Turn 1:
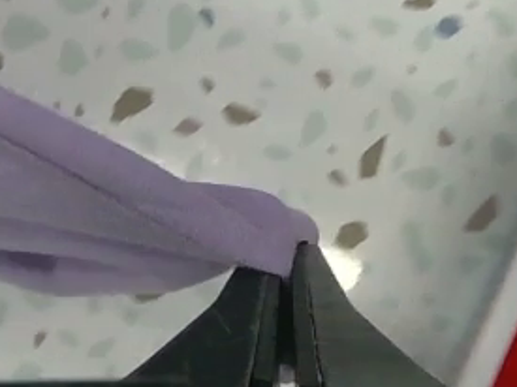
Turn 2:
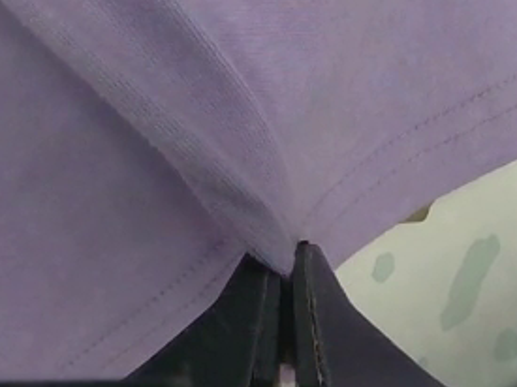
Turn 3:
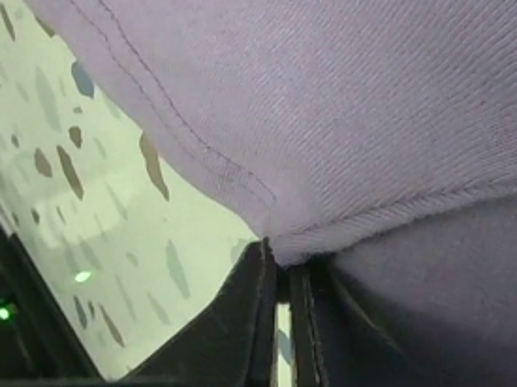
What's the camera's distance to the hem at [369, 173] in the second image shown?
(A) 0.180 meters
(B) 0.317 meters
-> A
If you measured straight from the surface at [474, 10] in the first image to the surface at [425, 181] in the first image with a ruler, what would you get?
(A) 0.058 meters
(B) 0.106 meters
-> B
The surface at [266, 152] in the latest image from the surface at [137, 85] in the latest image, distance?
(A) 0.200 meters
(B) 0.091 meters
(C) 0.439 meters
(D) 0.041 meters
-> D
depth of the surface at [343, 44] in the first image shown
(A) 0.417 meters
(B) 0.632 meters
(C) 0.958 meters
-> A
